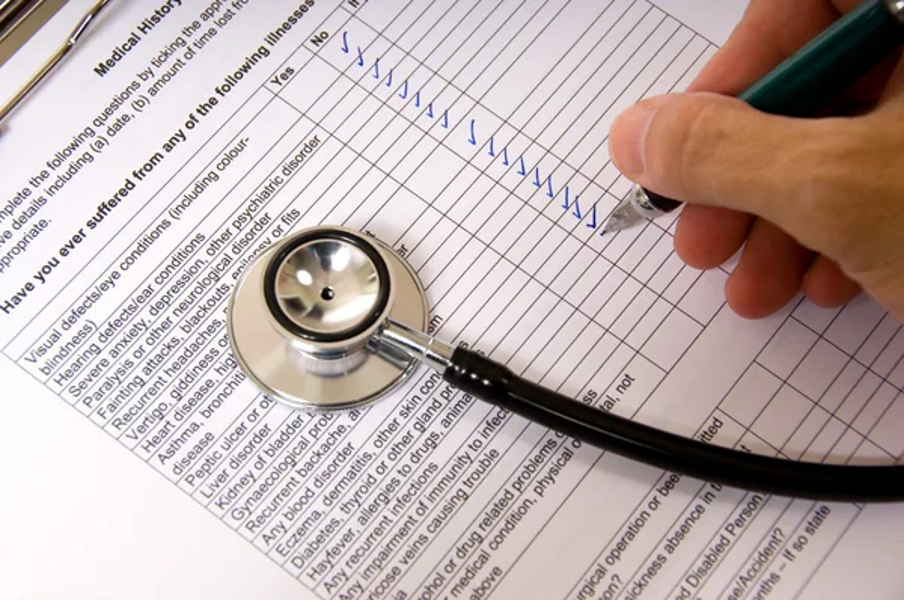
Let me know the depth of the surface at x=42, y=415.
roughly 27.3 centimeters
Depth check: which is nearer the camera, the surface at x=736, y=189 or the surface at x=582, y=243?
the surface at x=736, y=189
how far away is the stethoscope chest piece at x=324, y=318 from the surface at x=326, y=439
roughly 2.9 centimeters
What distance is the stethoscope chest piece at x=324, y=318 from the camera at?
roughly 26.4 centimeters
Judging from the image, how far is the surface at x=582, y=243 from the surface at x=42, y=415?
roughly 13.2 centimeters
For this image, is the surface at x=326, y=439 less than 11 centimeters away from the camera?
nope
